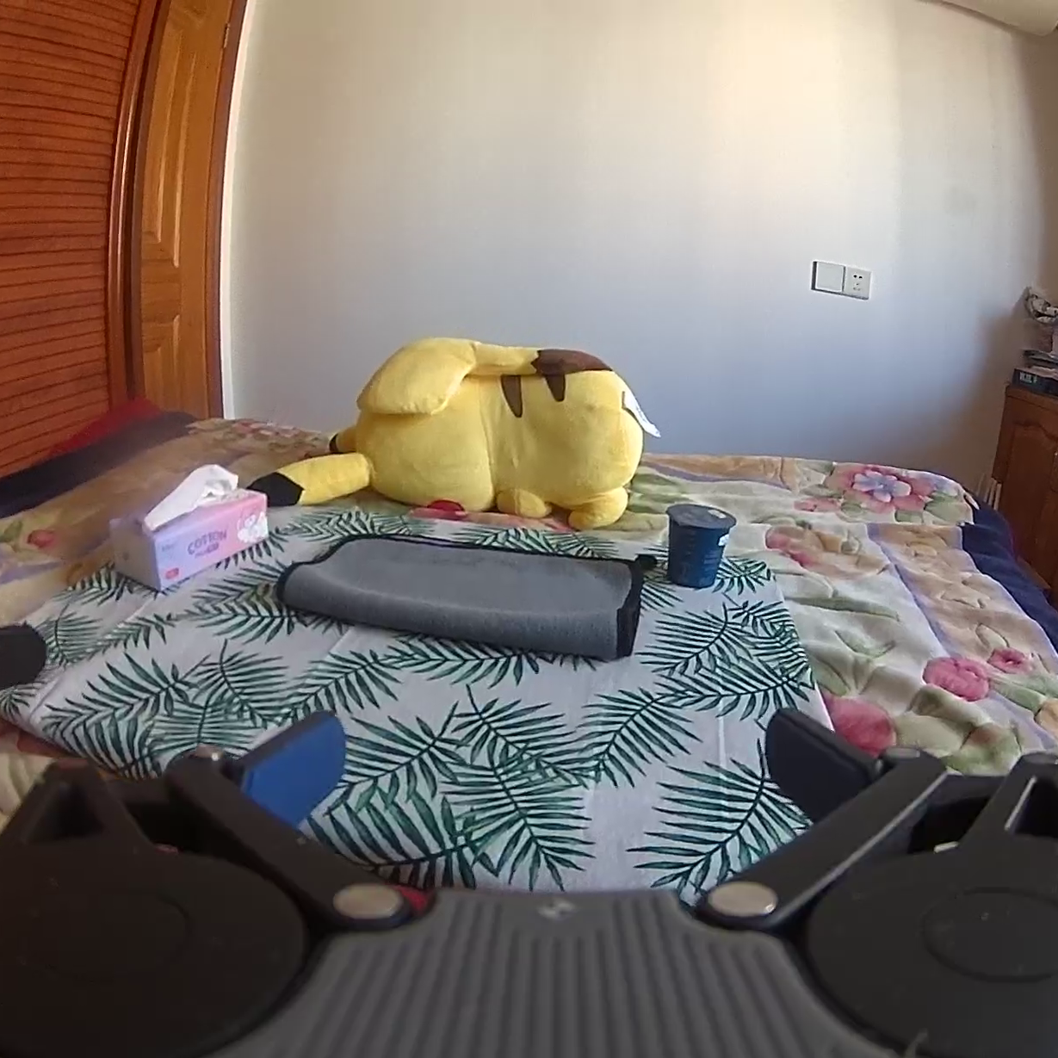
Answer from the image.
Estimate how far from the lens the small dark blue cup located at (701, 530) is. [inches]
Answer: Estimated at 22.9 in.
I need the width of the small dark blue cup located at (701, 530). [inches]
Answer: Approximately 2.1 in.
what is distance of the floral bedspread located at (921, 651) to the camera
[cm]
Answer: Maybe 54.6 cm.
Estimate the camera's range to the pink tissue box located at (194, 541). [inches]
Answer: Around 21.1 in.
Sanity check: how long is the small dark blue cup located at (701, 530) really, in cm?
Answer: It comes to about 8.0 cm.
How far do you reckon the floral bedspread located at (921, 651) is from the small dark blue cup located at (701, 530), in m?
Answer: 0.252 m
